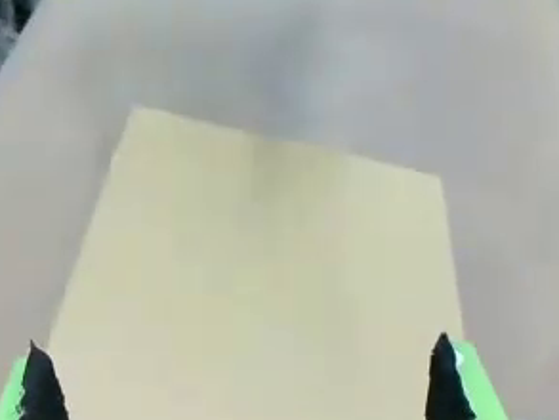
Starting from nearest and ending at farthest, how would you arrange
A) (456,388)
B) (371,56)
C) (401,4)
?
(456,388), (371,56), (401,4)

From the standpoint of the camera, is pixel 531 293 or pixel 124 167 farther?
pixel 531 293

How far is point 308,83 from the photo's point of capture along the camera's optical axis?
612 millimetres

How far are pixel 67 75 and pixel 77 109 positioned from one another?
0.189ft

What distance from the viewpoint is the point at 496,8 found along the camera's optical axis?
733 millimetres

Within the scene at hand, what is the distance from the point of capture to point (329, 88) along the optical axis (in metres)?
0.606

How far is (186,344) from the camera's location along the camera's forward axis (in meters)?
0.273

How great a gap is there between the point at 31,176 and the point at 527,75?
1.507 ft

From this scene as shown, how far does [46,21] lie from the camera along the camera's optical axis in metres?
0.682

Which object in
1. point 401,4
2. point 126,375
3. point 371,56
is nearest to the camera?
point 126,375

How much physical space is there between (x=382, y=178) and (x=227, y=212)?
95 millimetres

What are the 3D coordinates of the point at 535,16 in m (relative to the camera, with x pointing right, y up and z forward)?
(0.291, 0.214, 0.732)

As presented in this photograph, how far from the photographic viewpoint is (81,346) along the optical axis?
0.260 metres

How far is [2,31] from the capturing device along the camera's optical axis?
2.116m

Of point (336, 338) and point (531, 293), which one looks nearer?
point (336, 338)

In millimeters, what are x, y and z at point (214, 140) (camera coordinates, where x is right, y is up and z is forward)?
(-34, 36, 365)

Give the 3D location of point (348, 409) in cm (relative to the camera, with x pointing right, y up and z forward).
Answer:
(2.8, -8.0, 27.3)

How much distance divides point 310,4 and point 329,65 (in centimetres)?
12.1

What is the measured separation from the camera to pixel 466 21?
0.708m

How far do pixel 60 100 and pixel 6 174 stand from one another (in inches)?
3.94

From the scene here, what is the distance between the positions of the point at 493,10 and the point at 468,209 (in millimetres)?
335

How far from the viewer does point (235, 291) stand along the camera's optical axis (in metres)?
0.300

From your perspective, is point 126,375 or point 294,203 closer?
point 126,375
